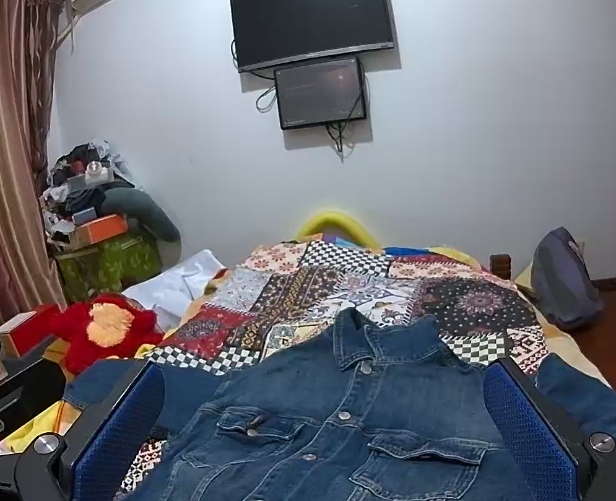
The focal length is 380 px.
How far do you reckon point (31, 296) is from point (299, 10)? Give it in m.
1.94 m

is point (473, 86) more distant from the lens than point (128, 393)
yes

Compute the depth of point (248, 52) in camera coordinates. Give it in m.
1.61 m

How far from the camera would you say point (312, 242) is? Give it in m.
1.11 m

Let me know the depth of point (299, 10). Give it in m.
1.49 m

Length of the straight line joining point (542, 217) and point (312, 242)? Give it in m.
1.23 m

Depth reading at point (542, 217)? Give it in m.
1.60 m

